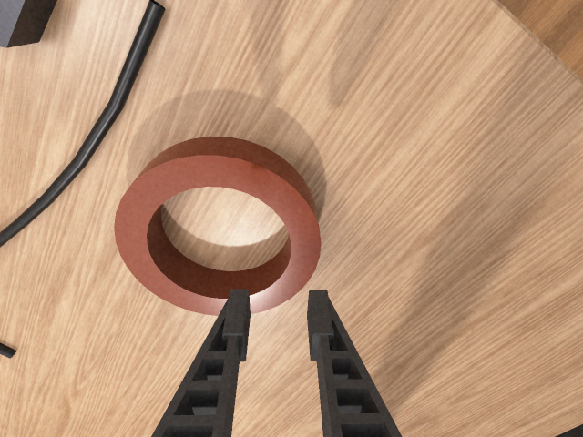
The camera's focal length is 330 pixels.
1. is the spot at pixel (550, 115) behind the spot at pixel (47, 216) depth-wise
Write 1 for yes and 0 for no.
0
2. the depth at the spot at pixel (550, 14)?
around 26.0 in
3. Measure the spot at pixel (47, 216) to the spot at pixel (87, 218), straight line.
around 0.9 in
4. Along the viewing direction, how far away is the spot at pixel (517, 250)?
around 8.4 in
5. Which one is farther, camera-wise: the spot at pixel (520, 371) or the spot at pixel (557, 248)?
the spot at pixel (520, 371)
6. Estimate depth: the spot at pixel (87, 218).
around 7.5 in
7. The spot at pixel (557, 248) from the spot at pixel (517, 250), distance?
around 1.0 in
